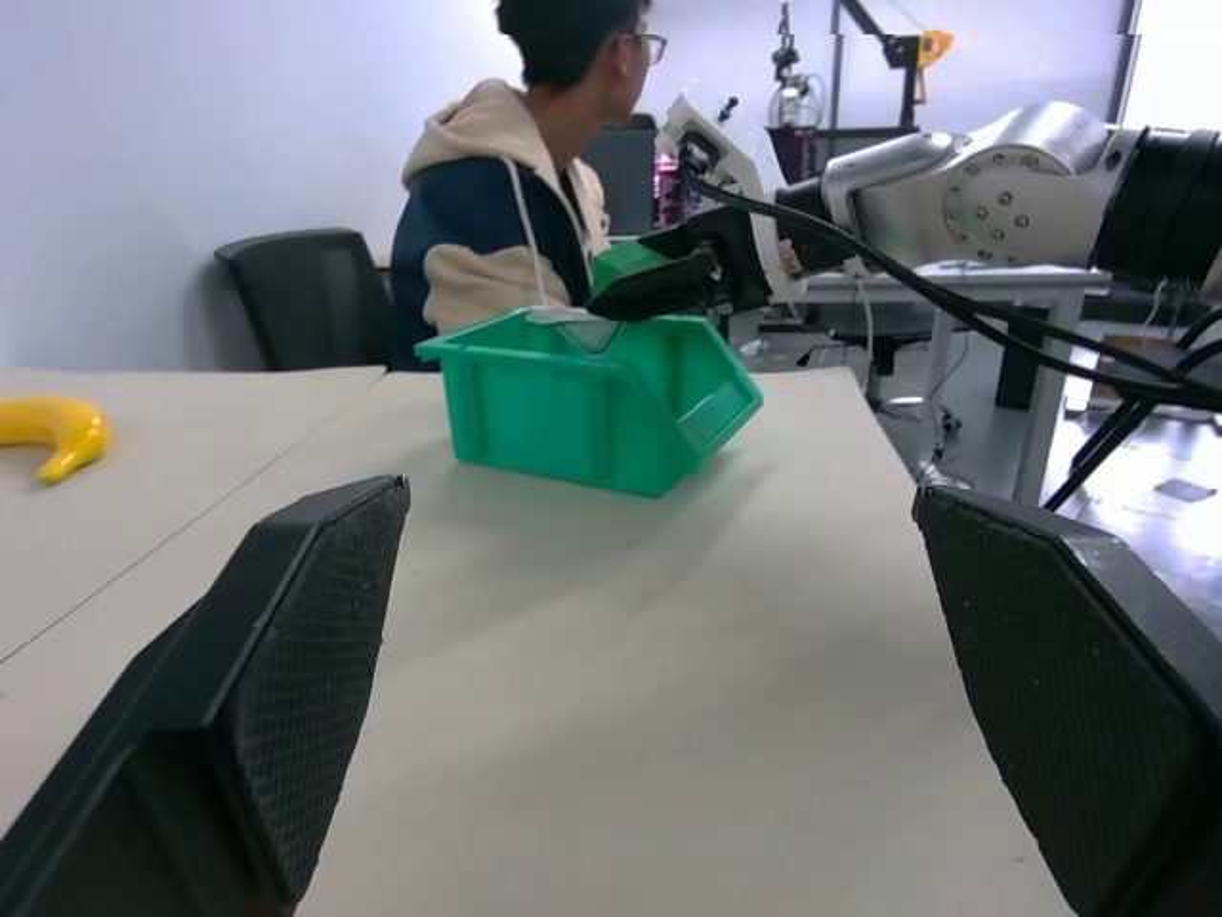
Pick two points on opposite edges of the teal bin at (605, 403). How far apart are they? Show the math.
True span ≈ 19.3 cm
Edges: (447, 396), (754, 410)
Apparent span = √((754 − 447)² + (410 − 396)²) = 307 px
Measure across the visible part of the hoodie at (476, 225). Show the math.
True span ≈ 26.7 cm
Edges: (400, 224), (604, 228)
Apparent span = √((604 − 400)² + (228 − 224)²) = 204 px
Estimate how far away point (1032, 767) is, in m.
0.075
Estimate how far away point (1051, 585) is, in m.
0.073
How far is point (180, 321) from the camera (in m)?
0.882
